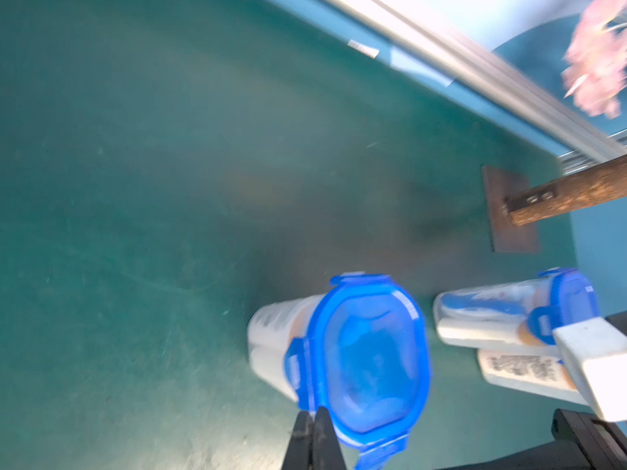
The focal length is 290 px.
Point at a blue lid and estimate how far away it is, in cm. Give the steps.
Location: (356, 367)
Edges: (316, 307), (415, 421)
Size in pixels = √((415 − 316)² + (421 − 307)²) = 151 px
True size ≈ 8.4 cm
Distance = focal length × true size / size in pixels = 290 × 8.4 / 151 = 16.1 cm
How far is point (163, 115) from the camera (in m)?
0.262
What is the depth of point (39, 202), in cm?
21.4
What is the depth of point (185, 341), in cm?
24.4
